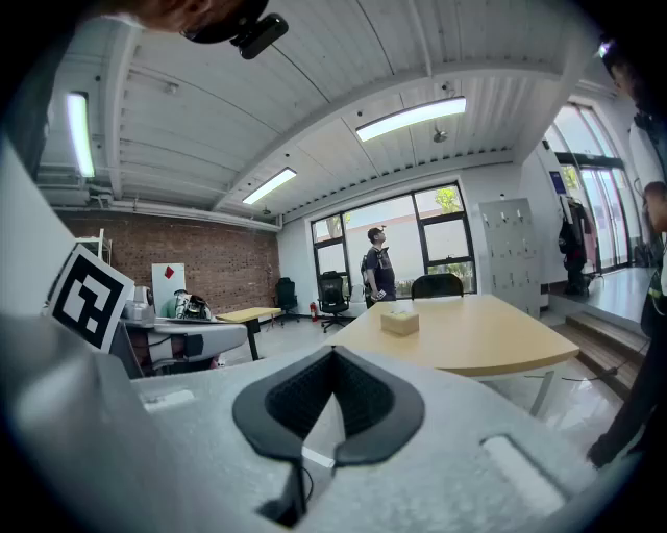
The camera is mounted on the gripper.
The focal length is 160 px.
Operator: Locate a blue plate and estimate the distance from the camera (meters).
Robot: I can't see the blue plate here.
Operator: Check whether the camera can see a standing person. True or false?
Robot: true
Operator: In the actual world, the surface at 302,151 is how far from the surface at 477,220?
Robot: I'd say 2.55m.
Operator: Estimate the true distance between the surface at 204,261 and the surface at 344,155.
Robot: Roughly 2.98m in a straight line.
